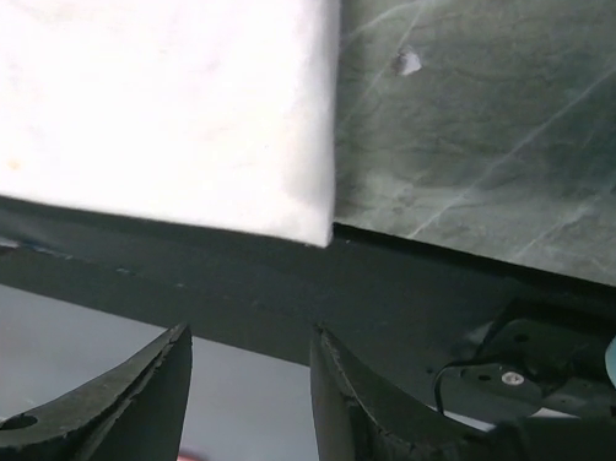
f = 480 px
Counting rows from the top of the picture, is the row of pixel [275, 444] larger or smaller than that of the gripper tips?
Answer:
Larger.
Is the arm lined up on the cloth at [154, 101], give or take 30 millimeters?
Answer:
No.
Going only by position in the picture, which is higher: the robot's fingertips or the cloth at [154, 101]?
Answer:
The cloth at [154, 101].
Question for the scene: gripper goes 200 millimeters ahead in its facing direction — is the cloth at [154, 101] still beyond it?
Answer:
No.
